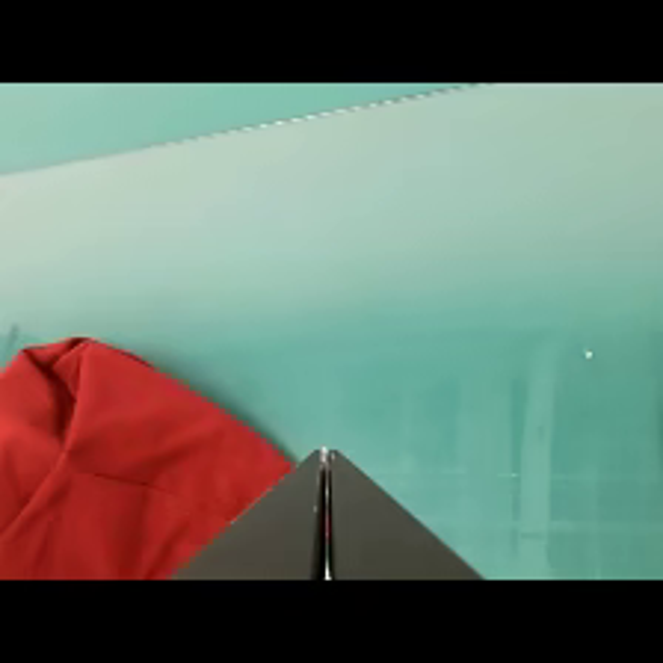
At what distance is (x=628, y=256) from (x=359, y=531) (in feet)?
1.376

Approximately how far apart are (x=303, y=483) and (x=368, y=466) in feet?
1.104

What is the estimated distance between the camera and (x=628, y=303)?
0.453 metres

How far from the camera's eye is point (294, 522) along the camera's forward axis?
124 millimetres

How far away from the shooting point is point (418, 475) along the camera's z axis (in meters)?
0.459

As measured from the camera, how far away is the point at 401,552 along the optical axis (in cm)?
11.1

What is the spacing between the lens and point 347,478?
5.82 inches

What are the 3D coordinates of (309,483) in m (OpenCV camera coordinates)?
(0.005, 0.024, 0.144)

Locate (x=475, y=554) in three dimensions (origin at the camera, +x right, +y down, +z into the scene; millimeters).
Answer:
(118, 117, 426)

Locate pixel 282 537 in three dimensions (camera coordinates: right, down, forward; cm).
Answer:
(-0.1, 2.9, 11.8)

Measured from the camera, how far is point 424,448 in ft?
1.523

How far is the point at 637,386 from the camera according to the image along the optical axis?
43.3cm

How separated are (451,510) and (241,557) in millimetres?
357

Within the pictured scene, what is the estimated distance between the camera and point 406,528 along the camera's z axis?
121mm

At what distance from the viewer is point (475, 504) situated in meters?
0.439
